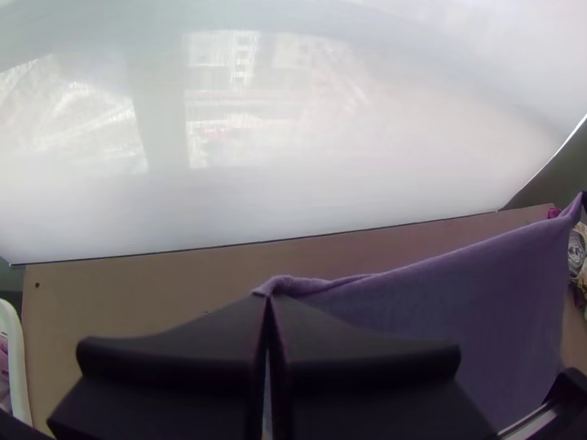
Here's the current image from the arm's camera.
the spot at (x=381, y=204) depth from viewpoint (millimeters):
757
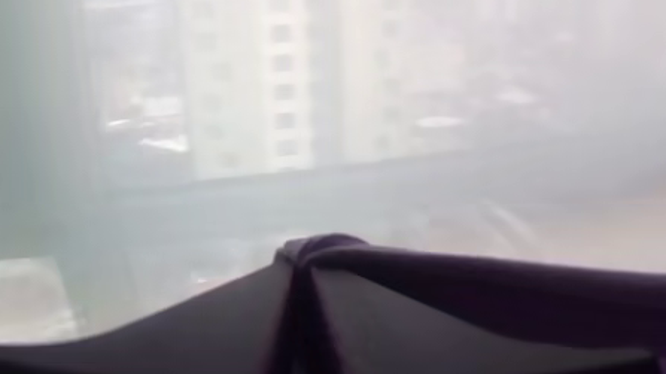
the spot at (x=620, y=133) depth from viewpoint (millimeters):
671
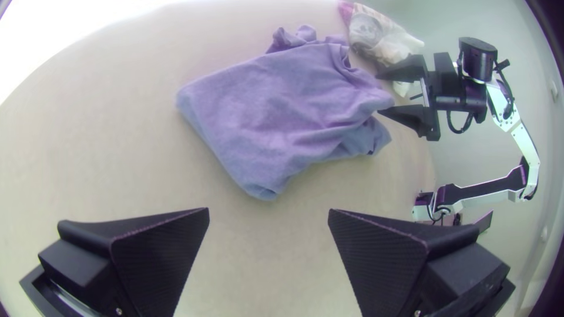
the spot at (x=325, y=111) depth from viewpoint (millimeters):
280
